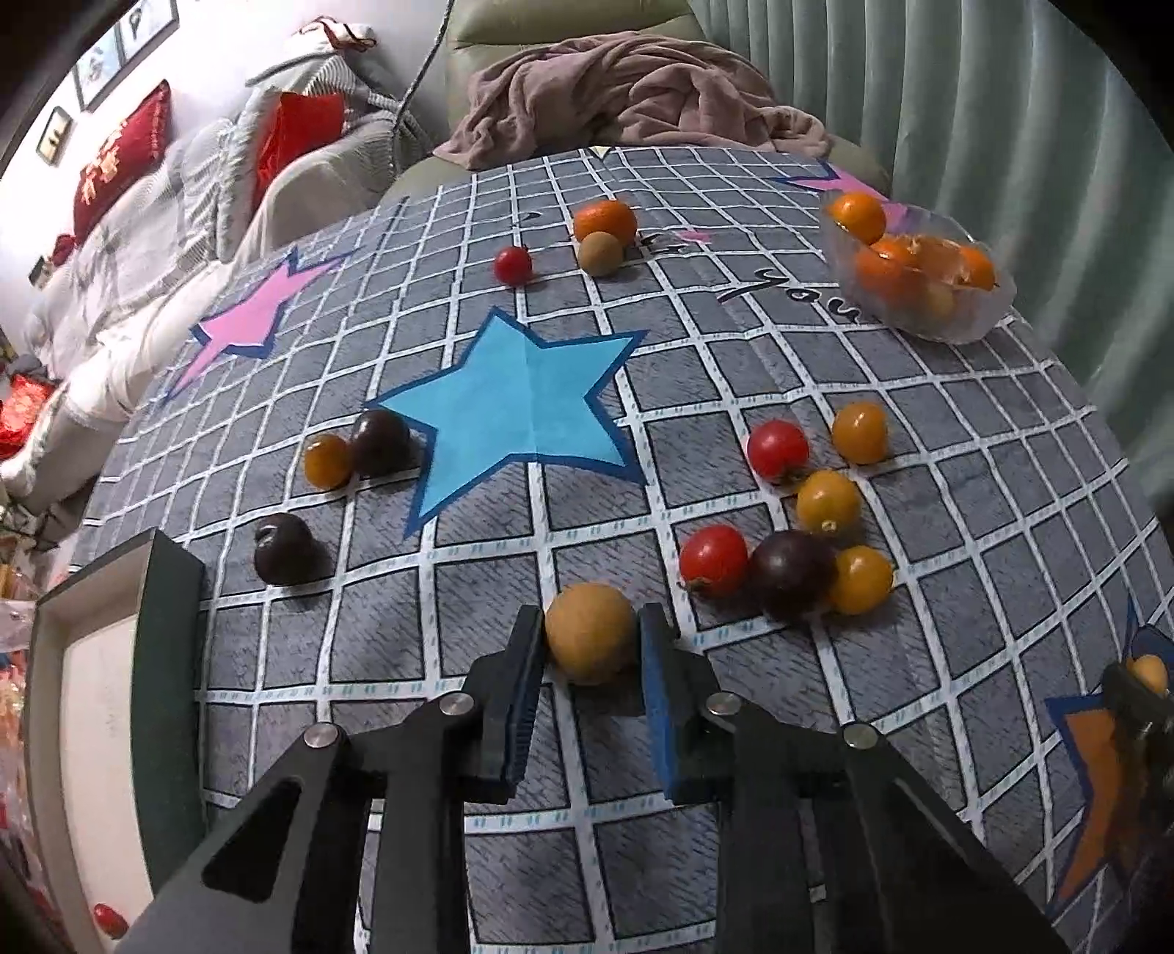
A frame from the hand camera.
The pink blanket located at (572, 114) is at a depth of 24 in.
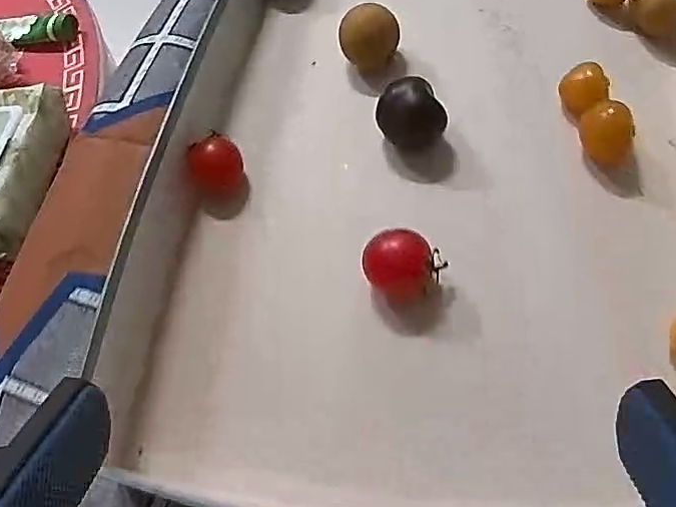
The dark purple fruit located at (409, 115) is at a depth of 9 in.
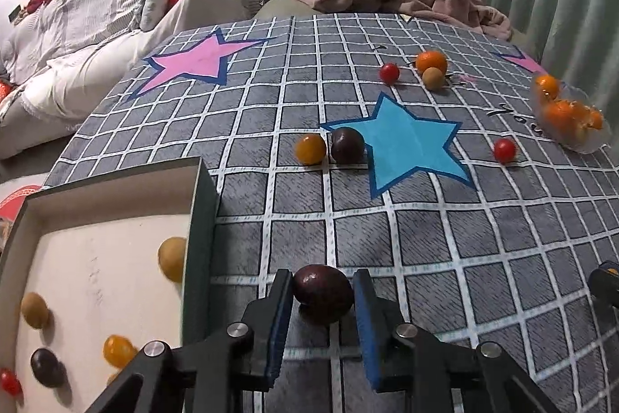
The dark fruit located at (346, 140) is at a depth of 8 in.
